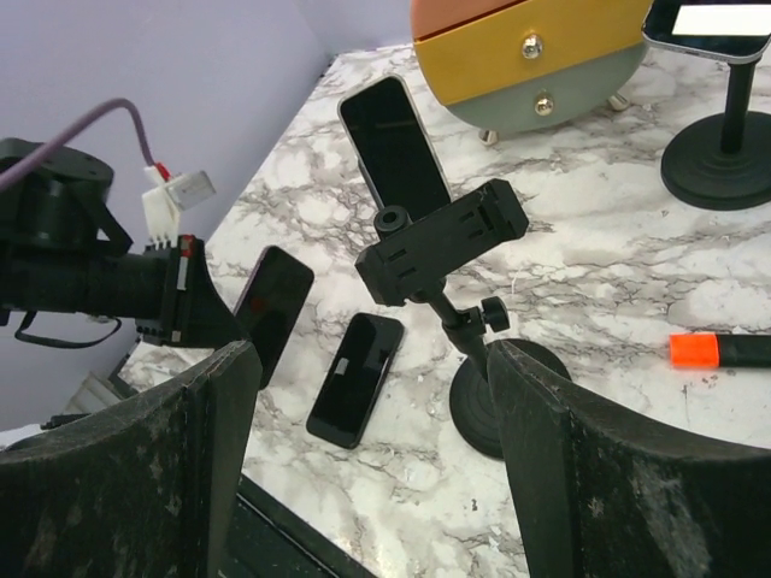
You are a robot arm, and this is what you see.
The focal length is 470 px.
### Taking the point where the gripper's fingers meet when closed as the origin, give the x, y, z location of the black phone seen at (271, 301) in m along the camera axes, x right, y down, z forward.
(-0.119, -0.010, 0.354)

